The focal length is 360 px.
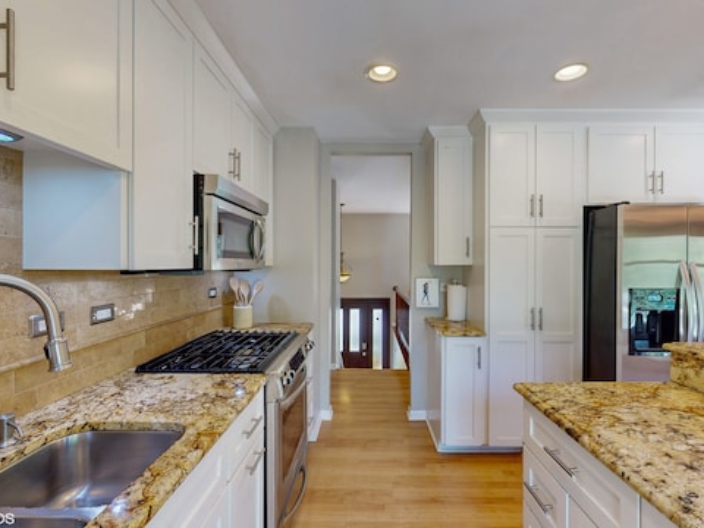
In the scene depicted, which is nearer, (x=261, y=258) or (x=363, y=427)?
(x=261, y=258)

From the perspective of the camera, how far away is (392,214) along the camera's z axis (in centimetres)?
829

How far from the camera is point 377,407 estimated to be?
3.43 metres

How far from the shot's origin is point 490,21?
1.56 meters

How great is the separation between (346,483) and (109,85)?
2.35 m

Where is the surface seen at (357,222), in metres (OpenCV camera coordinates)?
(0.14, -0.97, 8.36)

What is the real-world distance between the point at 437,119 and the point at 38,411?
2710 millimetres

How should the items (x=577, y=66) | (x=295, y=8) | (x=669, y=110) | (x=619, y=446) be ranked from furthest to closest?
(x=669, y=110), (x=577, y=66), (x=295, y=8), (x=619, y=446)

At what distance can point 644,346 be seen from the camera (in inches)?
84.7

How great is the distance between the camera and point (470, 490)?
2185mm

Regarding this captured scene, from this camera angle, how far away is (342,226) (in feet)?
27.1

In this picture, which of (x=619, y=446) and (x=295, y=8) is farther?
(x=295, y=8)

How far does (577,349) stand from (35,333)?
2943 mm

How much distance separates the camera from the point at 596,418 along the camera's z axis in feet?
3.40

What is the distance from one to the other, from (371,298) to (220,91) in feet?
22.2

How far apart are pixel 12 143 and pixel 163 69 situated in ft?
2.00

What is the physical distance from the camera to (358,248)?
330 inches

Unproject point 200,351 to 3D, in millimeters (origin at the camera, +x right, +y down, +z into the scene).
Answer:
(-769, 445, 1865)

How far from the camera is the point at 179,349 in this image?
6.23 ft

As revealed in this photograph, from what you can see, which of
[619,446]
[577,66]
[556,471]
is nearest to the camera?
[619,446]

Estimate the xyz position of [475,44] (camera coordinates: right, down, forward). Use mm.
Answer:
(610, -1074, 1734)

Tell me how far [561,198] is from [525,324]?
942 millimetres

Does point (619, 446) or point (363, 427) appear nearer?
point (619, 446)
